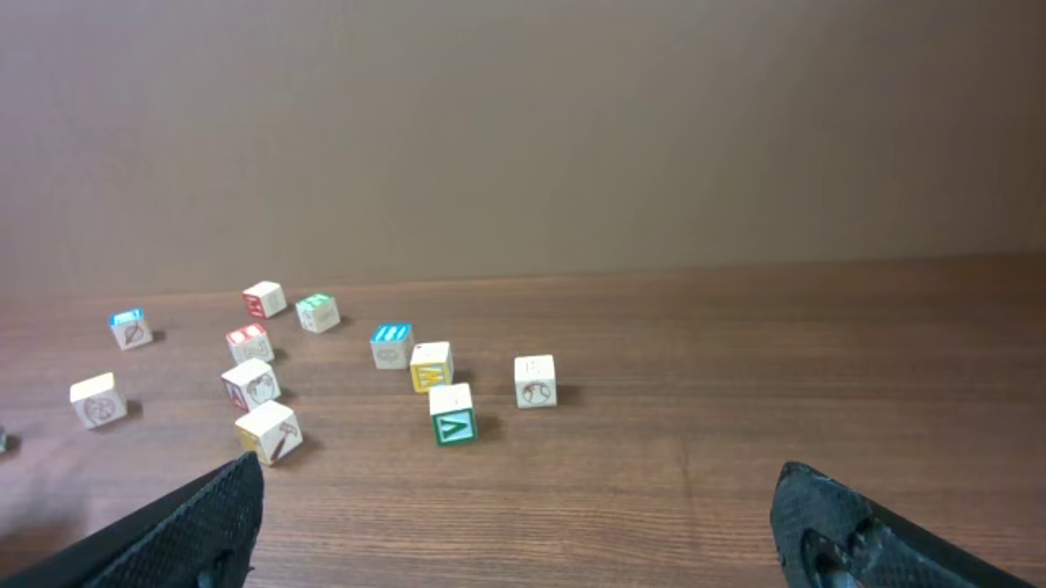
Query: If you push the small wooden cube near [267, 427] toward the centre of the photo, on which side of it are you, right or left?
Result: left
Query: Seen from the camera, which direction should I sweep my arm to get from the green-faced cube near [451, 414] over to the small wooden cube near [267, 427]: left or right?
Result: left
